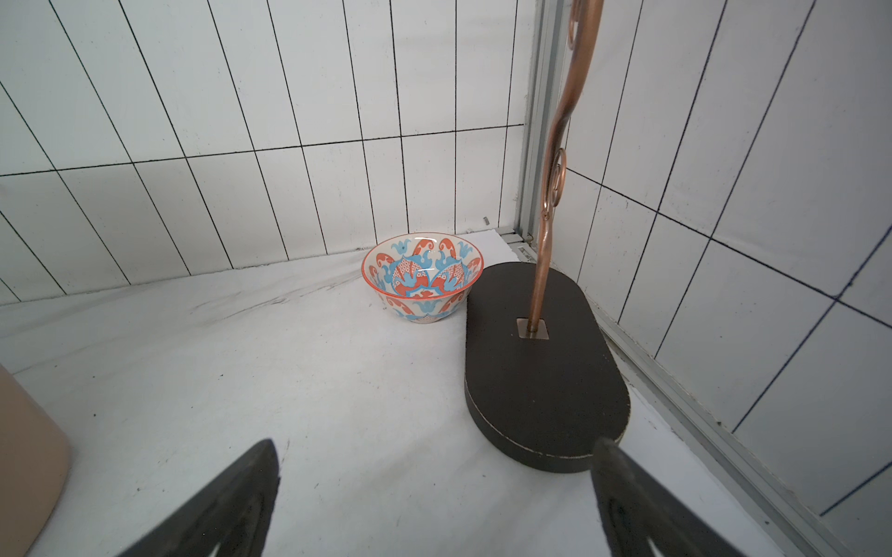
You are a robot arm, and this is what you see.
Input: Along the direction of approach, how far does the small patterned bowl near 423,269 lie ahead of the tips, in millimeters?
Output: About 276mm
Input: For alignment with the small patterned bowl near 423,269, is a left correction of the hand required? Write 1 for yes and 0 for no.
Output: 1
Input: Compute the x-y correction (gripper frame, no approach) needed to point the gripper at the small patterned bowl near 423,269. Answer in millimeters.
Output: Left: 19mm, then down: 71mm
